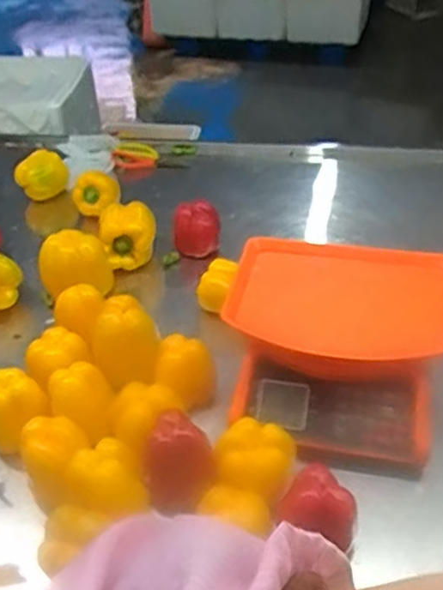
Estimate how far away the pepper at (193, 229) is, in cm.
109.8
